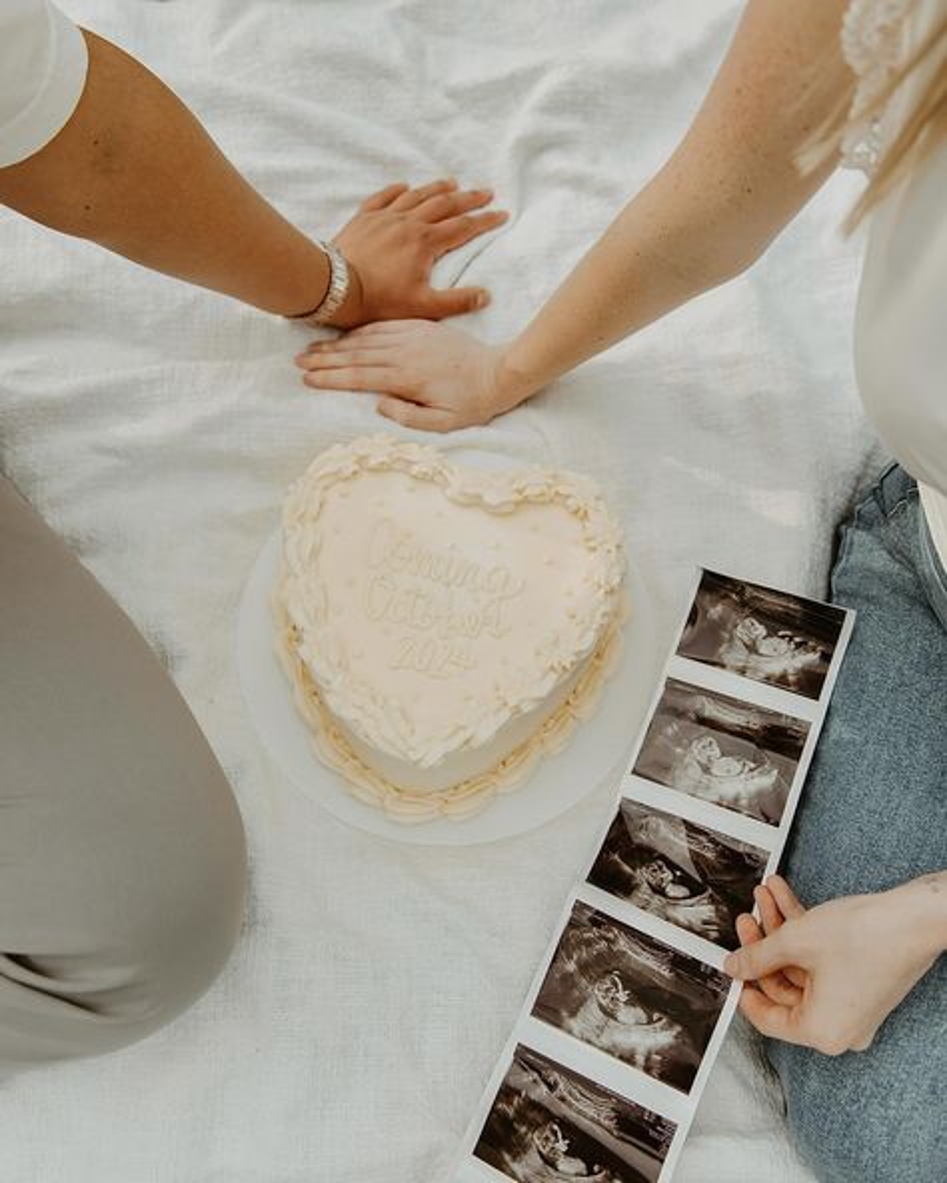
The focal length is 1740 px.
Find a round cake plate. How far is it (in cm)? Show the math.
Position in the image: (506, 810)
Endpoints: (246, 702), (630, 746)
Size in pixels = sqrt((630 - 246)**2 + (746 - 702)**2) = 387 px
Real size ~ 25.0 cm
Distance from the camera = focal length * real size / size in pixels = 1740 * 25.0 / 387 = 112.4 cm
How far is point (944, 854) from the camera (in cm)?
106.9
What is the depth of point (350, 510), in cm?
110.7
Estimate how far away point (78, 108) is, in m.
0.992
